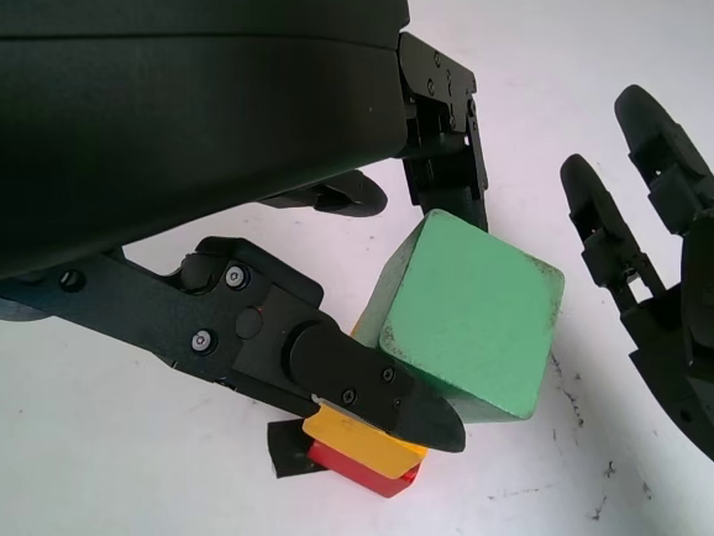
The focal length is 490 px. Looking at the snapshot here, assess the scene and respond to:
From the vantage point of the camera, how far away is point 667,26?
1.862 feet

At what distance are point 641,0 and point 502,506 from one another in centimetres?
63.5

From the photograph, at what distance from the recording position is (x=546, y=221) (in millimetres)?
369

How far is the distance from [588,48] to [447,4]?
0.531 ft

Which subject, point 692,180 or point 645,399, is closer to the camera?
point 692,180

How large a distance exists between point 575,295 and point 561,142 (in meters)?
0.157

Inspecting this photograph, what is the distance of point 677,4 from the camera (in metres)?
0.602

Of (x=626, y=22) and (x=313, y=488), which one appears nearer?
(x=313, y=488)

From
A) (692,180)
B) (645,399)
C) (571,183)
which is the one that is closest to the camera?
(692,180)

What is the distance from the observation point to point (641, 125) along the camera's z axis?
219mm

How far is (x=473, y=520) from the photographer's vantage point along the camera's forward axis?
25.0 cm

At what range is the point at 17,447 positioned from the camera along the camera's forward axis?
0.231 metres

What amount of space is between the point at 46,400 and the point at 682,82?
636 millimetres

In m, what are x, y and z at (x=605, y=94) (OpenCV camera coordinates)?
(0.248, -0.173, 0.473)

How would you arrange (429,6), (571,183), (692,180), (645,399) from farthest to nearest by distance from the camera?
(429,6)
(645,399)
(571,183)
(692,180)

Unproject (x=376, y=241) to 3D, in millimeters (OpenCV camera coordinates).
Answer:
(13, -18, 322)

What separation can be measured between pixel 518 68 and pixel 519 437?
0.353 m

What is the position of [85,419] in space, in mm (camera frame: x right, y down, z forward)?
(-134, 75, 241)

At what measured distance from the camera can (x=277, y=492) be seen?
0.239 metres

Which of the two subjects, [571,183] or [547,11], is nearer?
[571,183]

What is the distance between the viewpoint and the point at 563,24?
52.7 cm

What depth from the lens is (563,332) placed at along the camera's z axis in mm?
321
